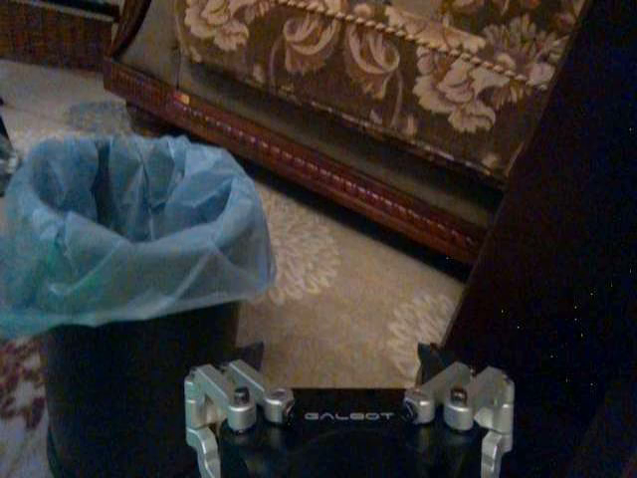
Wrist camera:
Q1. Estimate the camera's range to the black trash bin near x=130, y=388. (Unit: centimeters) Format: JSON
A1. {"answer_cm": 33.4}

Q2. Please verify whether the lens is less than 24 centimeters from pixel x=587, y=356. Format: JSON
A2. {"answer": false}

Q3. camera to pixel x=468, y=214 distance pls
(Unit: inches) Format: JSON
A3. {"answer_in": 34.1}

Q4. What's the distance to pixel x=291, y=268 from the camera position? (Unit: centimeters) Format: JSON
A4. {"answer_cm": 80.6}

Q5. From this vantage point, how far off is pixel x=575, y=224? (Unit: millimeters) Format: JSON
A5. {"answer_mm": 455}

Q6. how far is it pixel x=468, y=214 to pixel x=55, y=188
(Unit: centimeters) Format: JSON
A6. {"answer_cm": 85.7}

